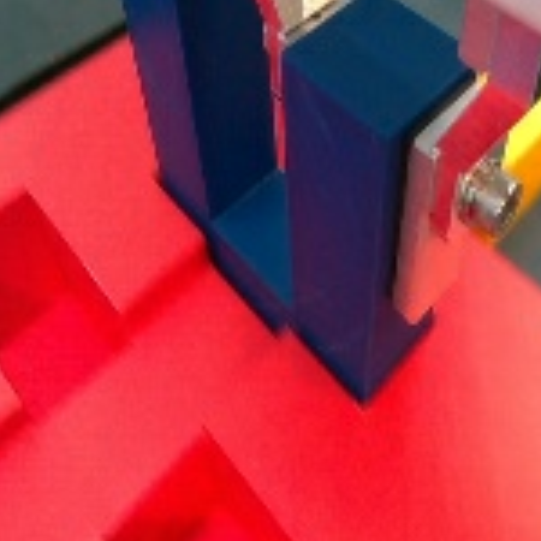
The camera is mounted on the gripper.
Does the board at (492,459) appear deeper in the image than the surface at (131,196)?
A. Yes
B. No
B.

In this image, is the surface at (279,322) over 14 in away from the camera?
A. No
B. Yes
A.

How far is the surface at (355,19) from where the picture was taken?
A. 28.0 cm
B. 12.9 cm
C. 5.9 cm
B.

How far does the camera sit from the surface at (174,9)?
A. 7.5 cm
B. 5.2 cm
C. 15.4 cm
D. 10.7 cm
C.

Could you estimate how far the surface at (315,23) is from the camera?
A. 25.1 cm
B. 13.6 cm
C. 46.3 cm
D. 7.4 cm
B.

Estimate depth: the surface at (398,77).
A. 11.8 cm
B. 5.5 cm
A.

